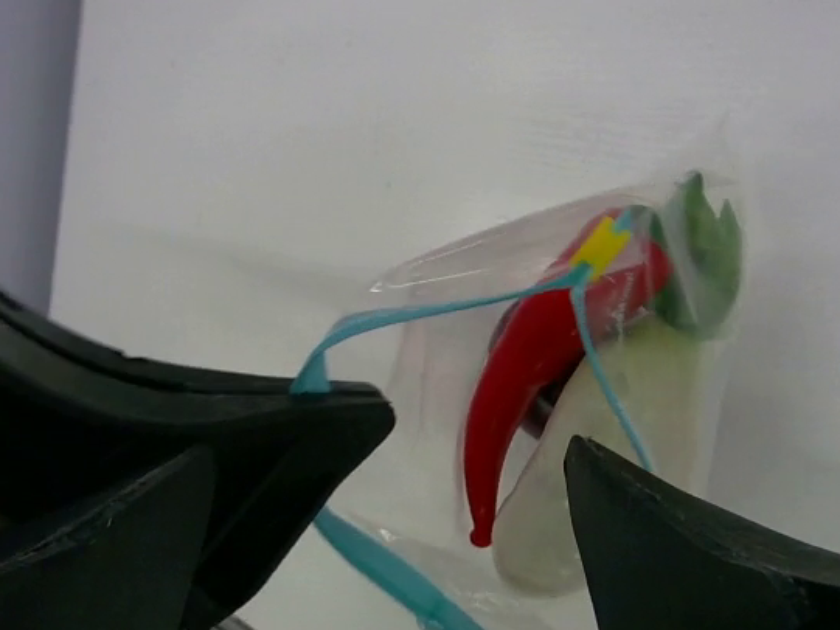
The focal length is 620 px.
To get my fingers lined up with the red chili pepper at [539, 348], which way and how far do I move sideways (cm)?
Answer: right 4.6
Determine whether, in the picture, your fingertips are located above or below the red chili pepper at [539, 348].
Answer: below
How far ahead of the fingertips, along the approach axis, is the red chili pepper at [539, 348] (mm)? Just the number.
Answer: 49
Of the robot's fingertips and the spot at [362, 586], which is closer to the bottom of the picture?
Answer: the spot at [362, 586]
